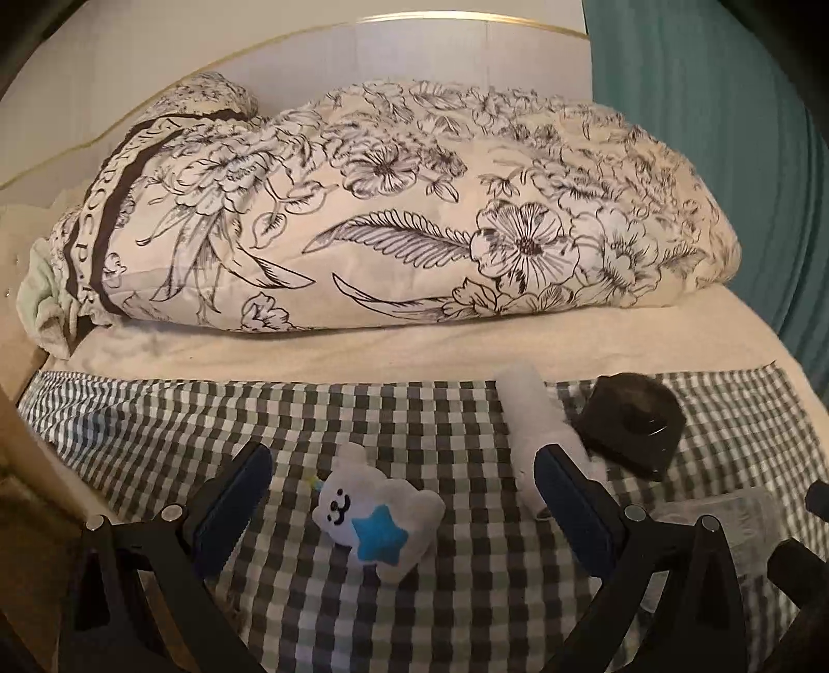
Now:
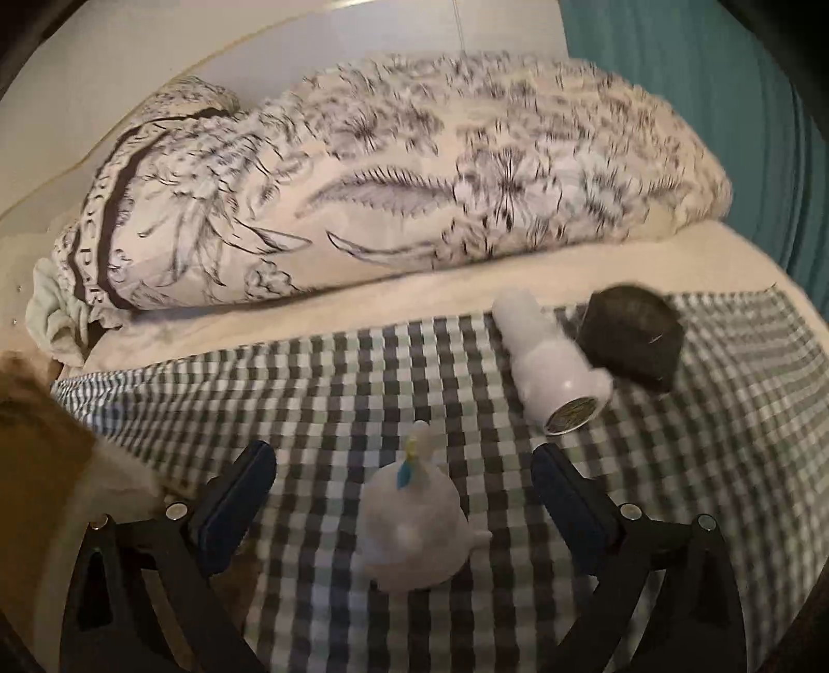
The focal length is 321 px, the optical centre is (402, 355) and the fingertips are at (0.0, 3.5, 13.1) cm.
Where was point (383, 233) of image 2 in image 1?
[392, 283]
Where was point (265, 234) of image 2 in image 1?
[267, 266]
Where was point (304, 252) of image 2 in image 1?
[306, 291]
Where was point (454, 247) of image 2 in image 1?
[463, 305]
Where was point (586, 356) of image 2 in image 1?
[584, 441]
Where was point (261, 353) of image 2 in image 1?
[252, 394]
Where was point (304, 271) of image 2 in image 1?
[304, 310]
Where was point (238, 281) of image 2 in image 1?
[233, 310]
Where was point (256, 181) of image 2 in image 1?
[264, 205]
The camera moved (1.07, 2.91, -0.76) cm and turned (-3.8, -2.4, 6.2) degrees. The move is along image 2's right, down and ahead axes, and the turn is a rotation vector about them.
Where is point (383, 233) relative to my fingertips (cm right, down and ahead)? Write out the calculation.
In image 1: (392, 283)
Lens distortion: too large to triangulate
Estimated depth: about 25.8 cm
Right of the camera: about -1.6 cm
Down from the camera: about -10.3 cm
Offset = (right, down, depth) - fingertips = (-1.6, -10.3, 25.8) - (0.0, 3.5, 13.1) = (-1.6, -13.8, 12.7) cm
Between the fingers? no
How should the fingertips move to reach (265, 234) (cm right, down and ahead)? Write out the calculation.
In image 1: (267, 266)
Lens distortion: too large to triangulate
Estimated depth: about 25.2 cm
Right of the camera: about -12.1 cm
Down from the camera: about -10.7 cm
Offset = (right, down, depth) - fingertips = (-12.1, -10.7, 25.2) - (0.0, 3.5, 13.1) = (-12.1, -14.2, 12.1) cm
Between the fingers? no
